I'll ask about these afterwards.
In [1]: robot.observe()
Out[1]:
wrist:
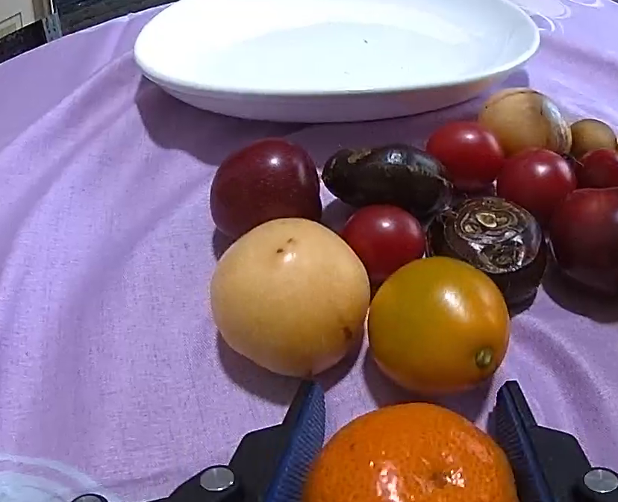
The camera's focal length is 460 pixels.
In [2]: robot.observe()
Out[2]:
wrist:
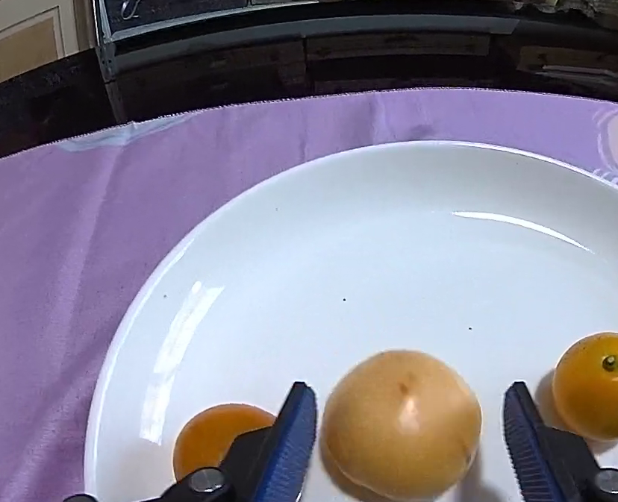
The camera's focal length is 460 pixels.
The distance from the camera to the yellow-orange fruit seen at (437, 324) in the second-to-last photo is 4.1 inches.
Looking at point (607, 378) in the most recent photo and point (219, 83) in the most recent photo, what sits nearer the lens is point (607, 378) in the most recent photo.
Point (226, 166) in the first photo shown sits 6.1 inches from the camera.
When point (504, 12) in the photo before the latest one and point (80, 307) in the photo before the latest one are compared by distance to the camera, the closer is point (80, 307) in the photo before the latest one.
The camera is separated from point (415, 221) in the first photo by 5.7 inches.
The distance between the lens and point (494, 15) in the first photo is 11.2 inches.
